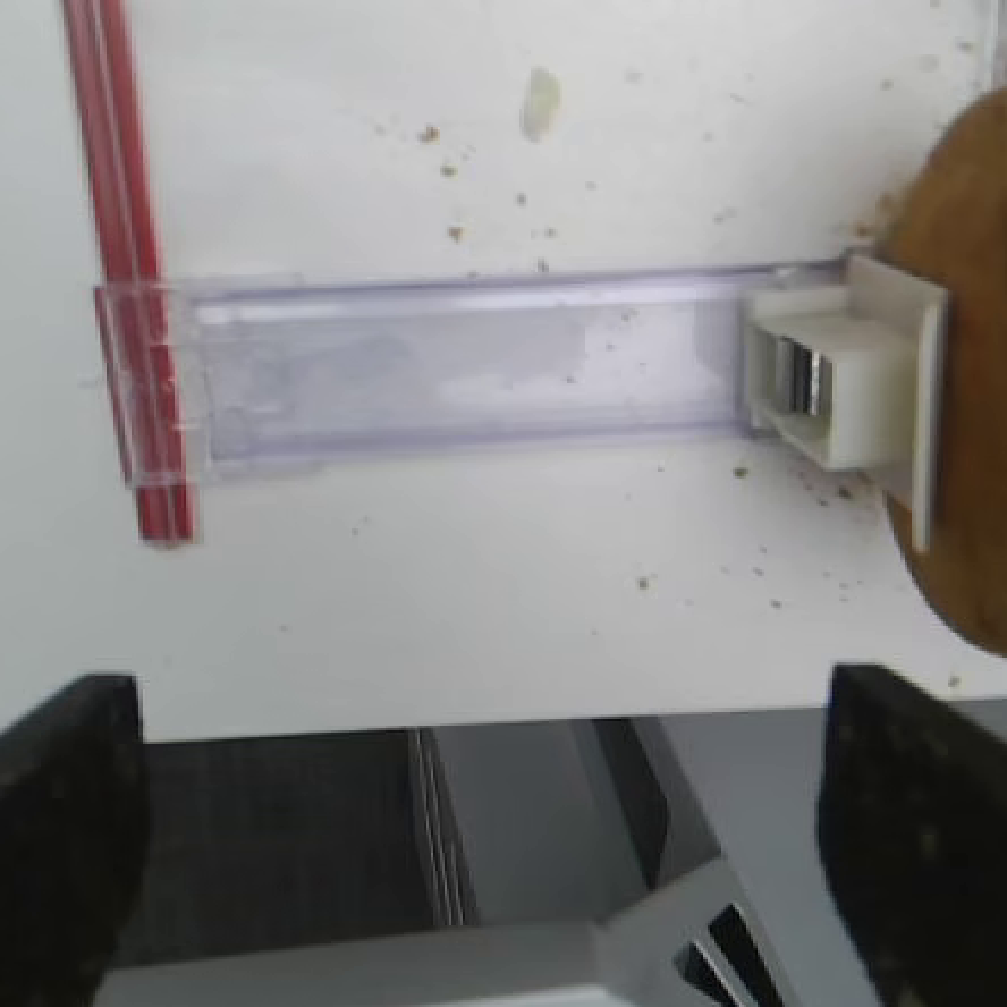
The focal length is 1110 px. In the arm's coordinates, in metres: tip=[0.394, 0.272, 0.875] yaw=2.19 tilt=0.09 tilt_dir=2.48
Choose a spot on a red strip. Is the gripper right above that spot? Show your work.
Red strip: at (100, 51)
Where the gripper would land: (432, 445)
Offset right in the picture ≈ -0.056 m
Offset up in the picture ≈ 0.073 m
Picture right, in the arm's axes = (cos(yaw), sin(yaw)) = (cos(2.19), sin(2.19)) = (-0.580, 0.814)
Picture up, in the arm's axes = (-sin(yaw), cos(yaw)) = (-0.814, -0.580)
Move = offset right × picture right + offset up × picture up = -0.056 × (-0.580, 0.814) + 0.073 × (-0.814, -0.580) = (-0.027, -0.088) m
Target = tip + move = (0.394, 0.272) + (-0.027, -0.088) = (0.367, 0.184) m
Length of the move = √((-0.027)² + (-0.088)²) = 0.092 m
Lined up (within 0.02 m)? 0.092 ≥ 0.02, so no
